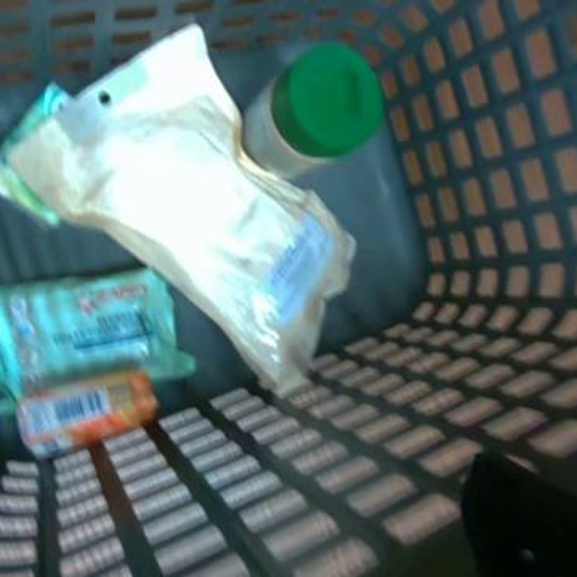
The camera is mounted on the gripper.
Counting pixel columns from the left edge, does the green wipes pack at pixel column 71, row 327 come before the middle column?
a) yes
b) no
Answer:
a)
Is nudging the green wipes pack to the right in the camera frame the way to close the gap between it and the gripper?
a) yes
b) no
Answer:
a)
